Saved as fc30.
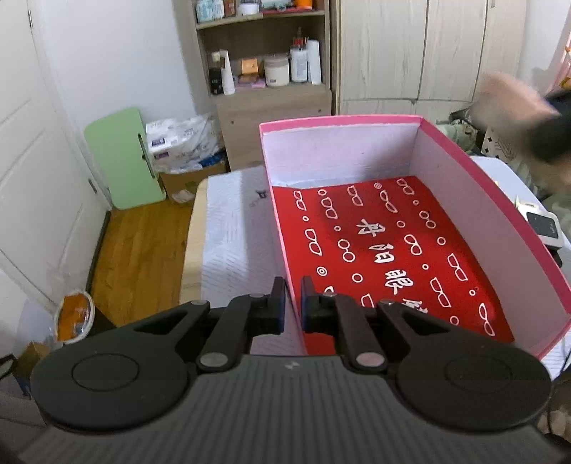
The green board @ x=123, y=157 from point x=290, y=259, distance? 54.6 inches
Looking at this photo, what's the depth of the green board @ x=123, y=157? 47.8 inches
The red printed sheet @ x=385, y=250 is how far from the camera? 9.6 inches
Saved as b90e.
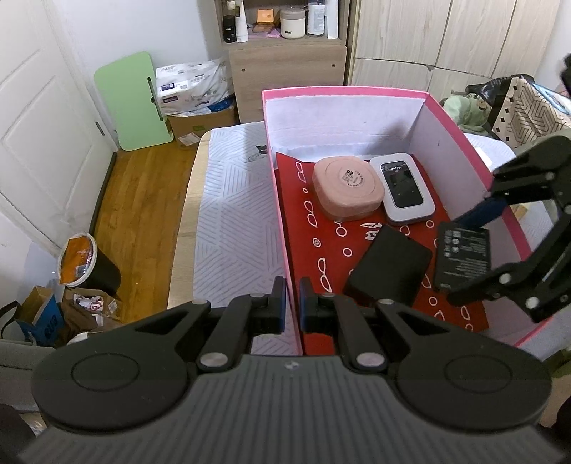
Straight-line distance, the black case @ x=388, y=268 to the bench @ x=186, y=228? 8.7 inches
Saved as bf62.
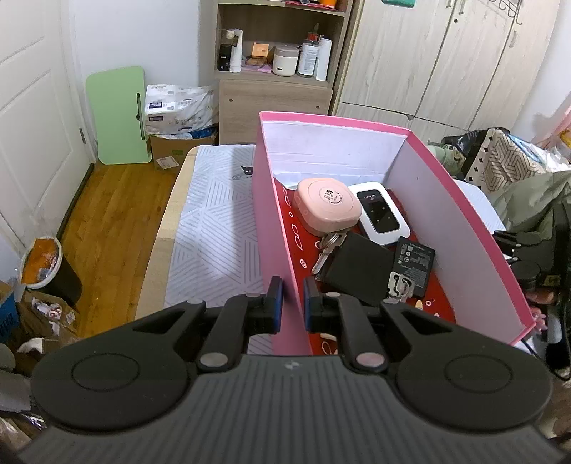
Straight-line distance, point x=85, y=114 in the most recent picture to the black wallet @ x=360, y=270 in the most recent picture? 64.4 inches
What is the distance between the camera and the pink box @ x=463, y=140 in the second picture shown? 9.1 inches
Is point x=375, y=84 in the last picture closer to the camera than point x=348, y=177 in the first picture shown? No
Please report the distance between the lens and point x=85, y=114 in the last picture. 43.0 inches
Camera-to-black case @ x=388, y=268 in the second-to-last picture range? 9.0 inches
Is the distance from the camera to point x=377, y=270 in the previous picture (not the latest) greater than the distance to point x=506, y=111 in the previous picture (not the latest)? No
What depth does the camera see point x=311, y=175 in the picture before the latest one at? 12.2 inches
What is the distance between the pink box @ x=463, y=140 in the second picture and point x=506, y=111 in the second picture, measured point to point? 29.6 inches
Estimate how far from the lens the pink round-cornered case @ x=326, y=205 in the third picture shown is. 11.6 inches
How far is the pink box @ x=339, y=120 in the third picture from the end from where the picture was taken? 10.6 inches
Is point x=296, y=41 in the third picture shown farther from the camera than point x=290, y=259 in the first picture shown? Yes
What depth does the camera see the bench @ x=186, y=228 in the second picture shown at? 11.4 inches
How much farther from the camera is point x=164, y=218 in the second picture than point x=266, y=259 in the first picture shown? 33.9 inches
